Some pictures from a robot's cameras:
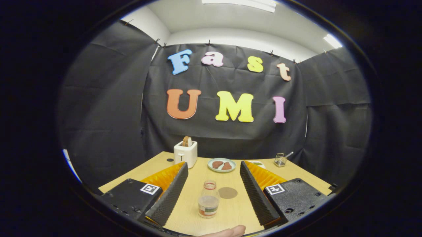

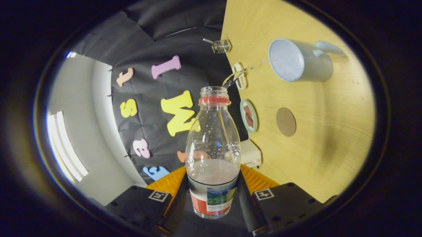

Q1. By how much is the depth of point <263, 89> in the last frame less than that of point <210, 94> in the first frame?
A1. 22.8 inches

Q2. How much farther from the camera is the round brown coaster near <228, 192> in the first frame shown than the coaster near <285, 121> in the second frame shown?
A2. 4.1 inches

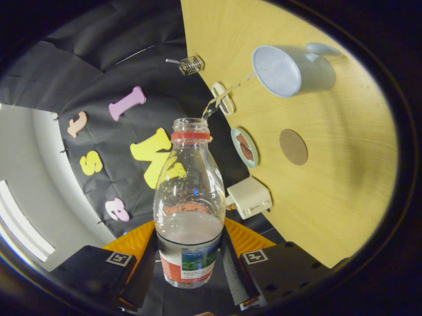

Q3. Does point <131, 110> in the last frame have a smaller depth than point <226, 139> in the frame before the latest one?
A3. no

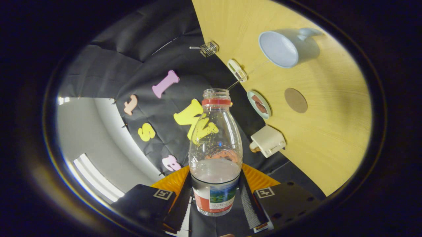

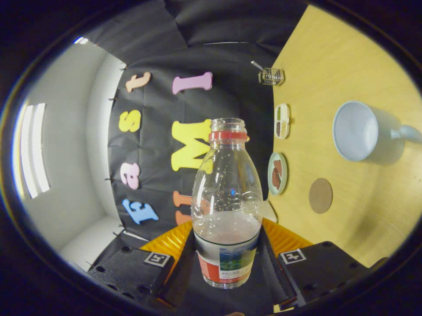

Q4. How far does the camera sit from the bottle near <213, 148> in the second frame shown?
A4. 3.7 inches

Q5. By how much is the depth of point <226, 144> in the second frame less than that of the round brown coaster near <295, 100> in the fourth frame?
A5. 5.9 inches

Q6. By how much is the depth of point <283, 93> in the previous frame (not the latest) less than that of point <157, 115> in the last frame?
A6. 25.3 inches

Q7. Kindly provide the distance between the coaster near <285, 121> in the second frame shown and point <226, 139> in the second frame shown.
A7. 10.1 inches

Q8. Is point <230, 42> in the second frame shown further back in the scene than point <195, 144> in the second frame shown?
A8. yes

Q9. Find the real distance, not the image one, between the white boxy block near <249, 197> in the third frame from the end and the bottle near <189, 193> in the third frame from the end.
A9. 20.4 inches

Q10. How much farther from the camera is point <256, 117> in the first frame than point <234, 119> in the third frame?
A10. 13.2 inches

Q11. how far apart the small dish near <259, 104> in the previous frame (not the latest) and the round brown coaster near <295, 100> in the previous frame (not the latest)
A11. 11.7 inches

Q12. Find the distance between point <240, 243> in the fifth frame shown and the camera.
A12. 3.5 inches

